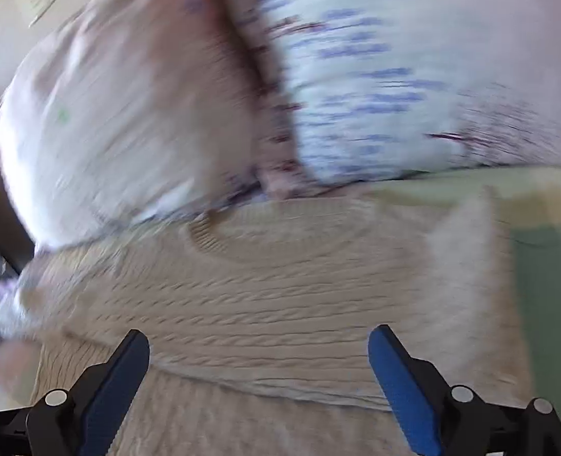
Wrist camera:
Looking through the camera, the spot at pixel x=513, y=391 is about 5.1 in away.
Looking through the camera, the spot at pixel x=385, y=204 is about 11.2 in away.
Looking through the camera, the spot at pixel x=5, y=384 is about 10.5 in away.
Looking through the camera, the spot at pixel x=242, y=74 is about 11.6 in away.
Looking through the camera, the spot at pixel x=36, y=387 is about 9.4 in away.
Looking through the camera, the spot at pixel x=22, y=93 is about 10.8 in away.
